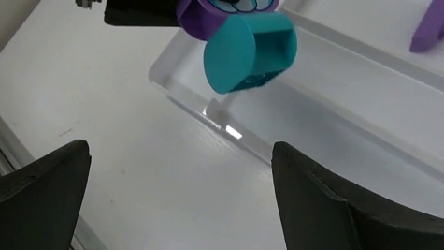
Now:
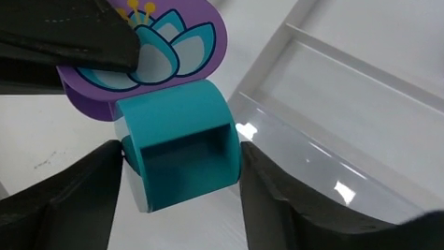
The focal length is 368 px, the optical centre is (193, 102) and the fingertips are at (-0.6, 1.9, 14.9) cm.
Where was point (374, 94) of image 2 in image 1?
[354, 63]
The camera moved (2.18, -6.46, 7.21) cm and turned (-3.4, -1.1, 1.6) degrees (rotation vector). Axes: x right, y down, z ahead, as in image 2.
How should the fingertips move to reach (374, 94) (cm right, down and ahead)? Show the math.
Match in image 1: (354, 63)
Lens distortion: small
Corrected for the turn = (354, 63) rotated by (3.4, 1.1, -1.6) degrees = (362, 36)
Disparity in y = 36 - 94 = -58 px
Pixels from centre = 36 - 102 = -66 px
Depth = (focal length * move down - pixels from centre * move ahead) / disparity = (368 * (-6.46) - (-66) * 7.21) / (-58) = (-2377.28 - (-475.86)) / (-58) = -1901.42 / (-58) = 32.8 cm
Right of the camera: about 16.3 cm
Down from the camera: about -0.7 cm
Offset = (right, down, depth) - fingertips = (16.3, -0.7, 32.8) - (-0.6, 1.9, 14.9) = (16.9, -2.6, 17.9) cm
Would the fingertips close on that exact spot? no
